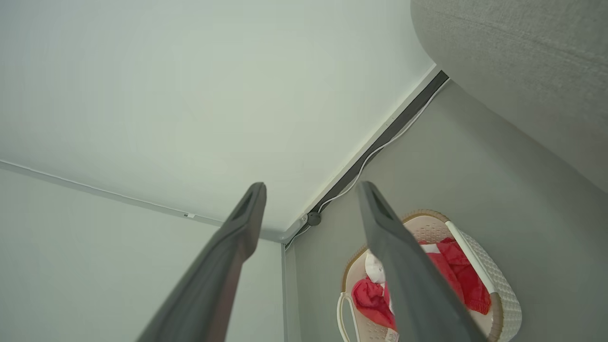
Question: how far away is the basket @ (503, 303) from the camera in this shot
Answer: 26.0 centimetres.

Question: What is the depth value of pixel (212, 193)?
Answer: 77.1 centimetres.

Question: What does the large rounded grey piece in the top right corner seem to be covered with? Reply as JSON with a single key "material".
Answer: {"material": "fabric"}

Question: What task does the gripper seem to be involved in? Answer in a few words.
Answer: Handling laundry, it seems

Question: For this image, determine the depth of pixel (127, 302).
Answer: 57.3 centimetres.

Question: How far is pixel (267, 104) from where the picture was taken?
Answer: 58.8 centimetres.

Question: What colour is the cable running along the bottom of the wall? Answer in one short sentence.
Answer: The cable is white.

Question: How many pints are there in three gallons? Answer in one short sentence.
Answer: There are 24 pints in three gallons.

